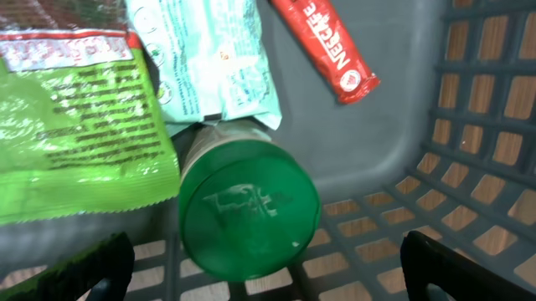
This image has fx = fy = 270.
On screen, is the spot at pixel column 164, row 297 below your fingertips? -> yes
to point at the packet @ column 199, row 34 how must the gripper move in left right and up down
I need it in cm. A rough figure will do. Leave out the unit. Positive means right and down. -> (-4, -6)
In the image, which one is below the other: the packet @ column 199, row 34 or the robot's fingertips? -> the robot's fingertips
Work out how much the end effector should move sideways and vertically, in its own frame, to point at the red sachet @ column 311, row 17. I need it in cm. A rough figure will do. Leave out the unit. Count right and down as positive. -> (3, -7)
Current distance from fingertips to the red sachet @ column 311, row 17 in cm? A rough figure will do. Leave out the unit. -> 15
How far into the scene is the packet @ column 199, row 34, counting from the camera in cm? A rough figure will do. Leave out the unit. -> 14
